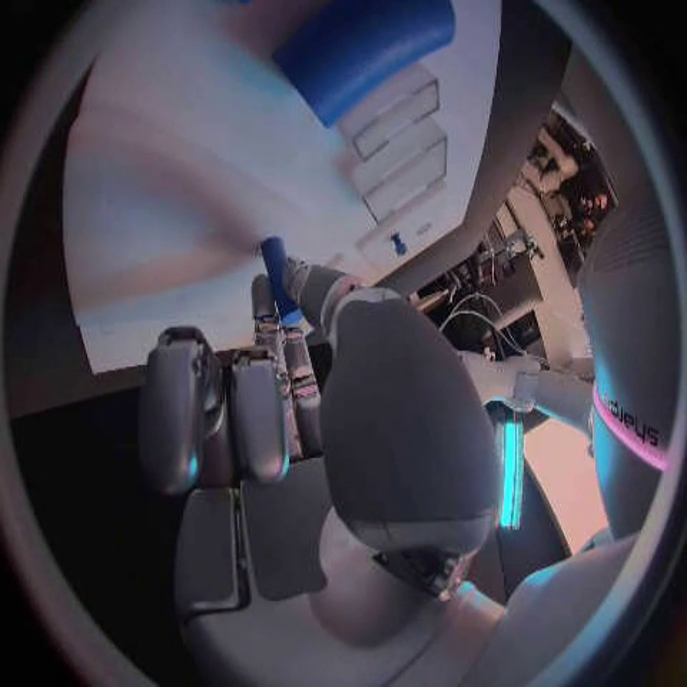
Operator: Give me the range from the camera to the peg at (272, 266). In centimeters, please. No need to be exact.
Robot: ~12 cm
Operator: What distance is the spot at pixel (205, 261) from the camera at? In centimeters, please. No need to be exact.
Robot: ~11 cm
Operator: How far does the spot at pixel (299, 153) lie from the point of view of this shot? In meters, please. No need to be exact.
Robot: ~0.08 m
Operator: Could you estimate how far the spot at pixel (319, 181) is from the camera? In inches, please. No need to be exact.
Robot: ~4 in
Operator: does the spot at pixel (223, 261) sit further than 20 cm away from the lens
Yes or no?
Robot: no
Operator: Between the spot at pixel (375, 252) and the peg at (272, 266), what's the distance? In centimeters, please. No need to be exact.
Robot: ~15 cm
